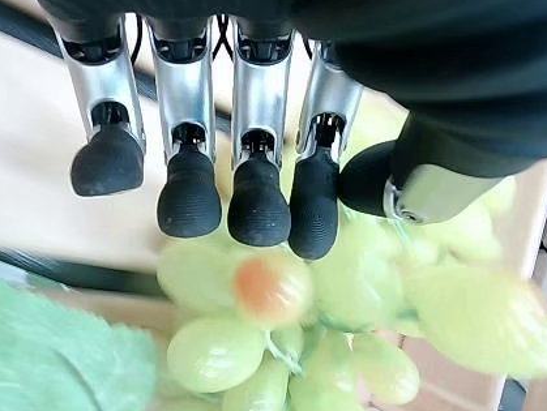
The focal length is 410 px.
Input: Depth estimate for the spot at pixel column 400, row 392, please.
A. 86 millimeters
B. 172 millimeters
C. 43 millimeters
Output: B
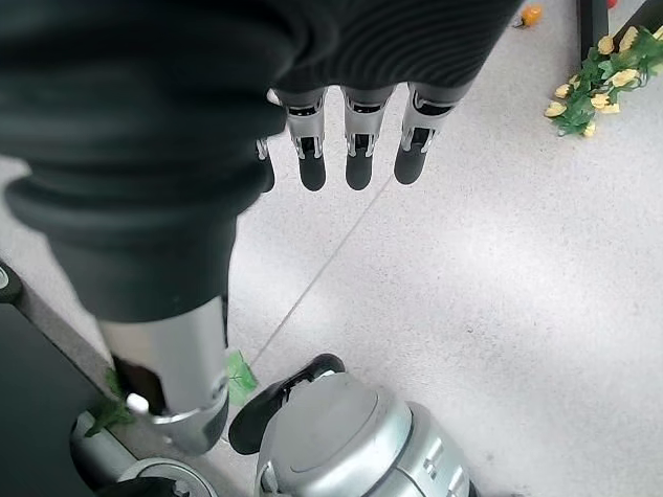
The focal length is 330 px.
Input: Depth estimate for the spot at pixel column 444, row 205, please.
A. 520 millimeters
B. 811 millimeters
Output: A
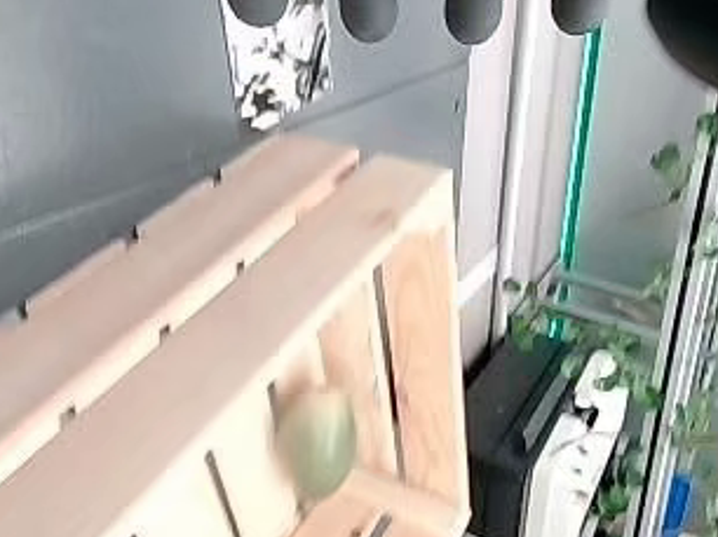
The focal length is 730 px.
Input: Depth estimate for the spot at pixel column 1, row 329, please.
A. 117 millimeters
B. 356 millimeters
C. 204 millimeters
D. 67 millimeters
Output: B
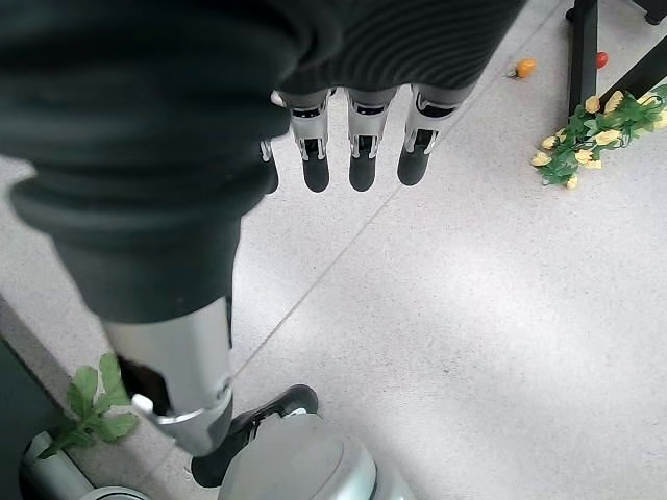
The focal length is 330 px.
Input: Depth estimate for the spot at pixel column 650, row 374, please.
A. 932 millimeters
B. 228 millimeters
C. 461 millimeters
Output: C
